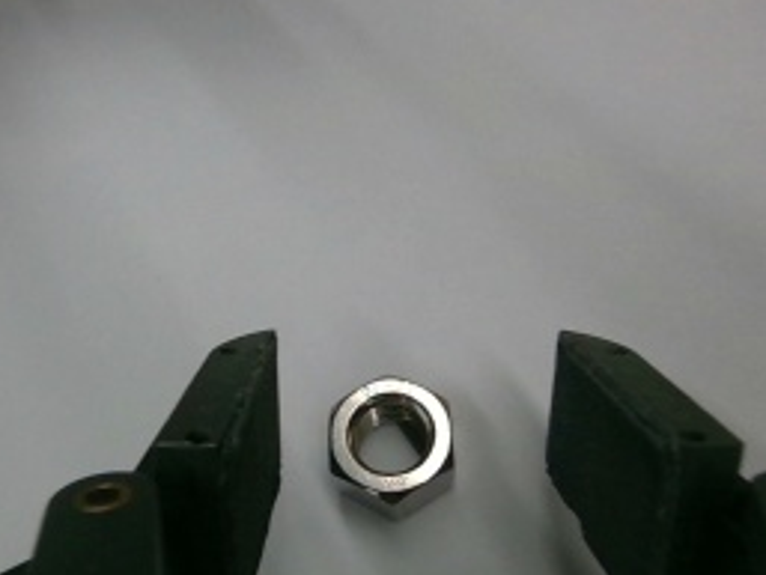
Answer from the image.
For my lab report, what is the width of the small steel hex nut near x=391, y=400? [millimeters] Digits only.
20

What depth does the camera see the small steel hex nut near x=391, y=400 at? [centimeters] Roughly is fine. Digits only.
12

